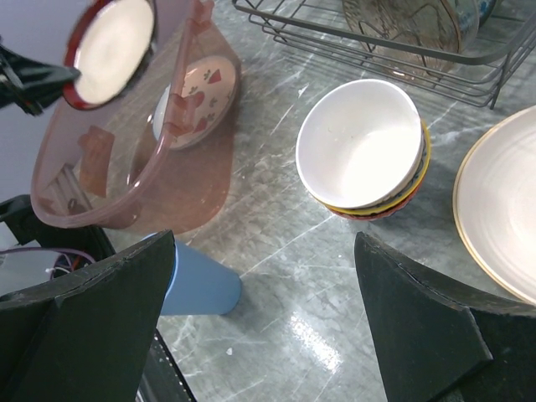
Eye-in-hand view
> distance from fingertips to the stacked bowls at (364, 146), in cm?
20.3 cm
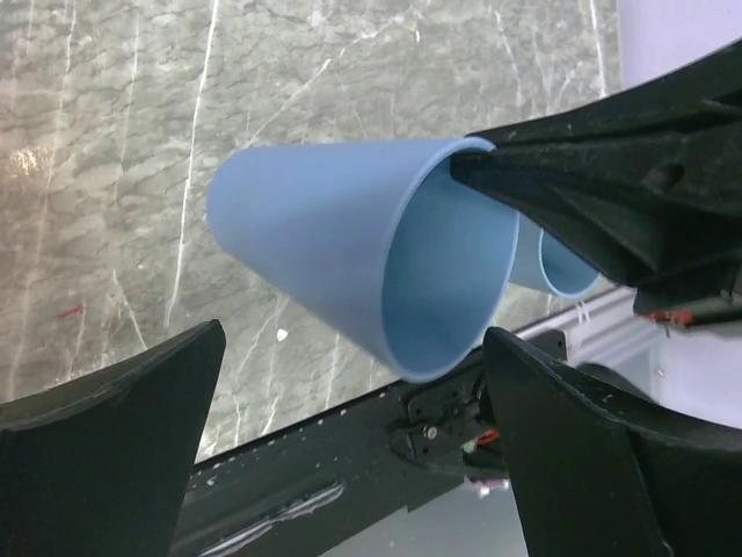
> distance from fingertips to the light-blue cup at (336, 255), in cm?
2.7 cm
